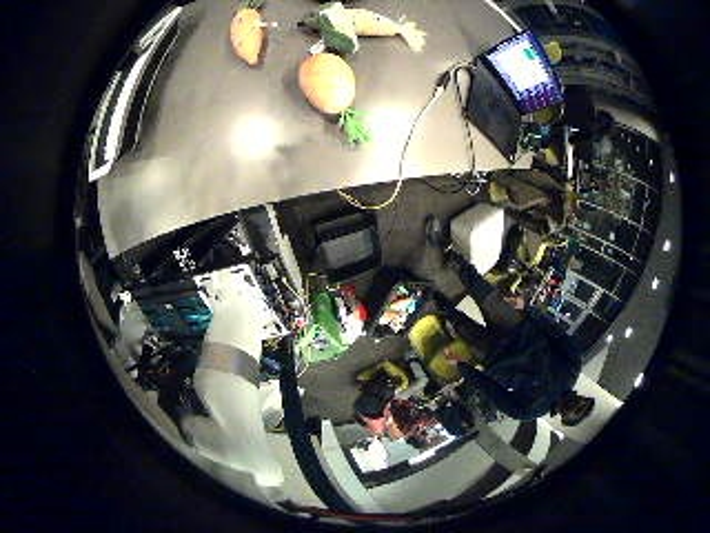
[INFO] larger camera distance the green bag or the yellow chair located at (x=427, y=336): the yellow chair
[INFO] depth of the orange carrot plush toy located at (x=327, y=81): 19 centimeters
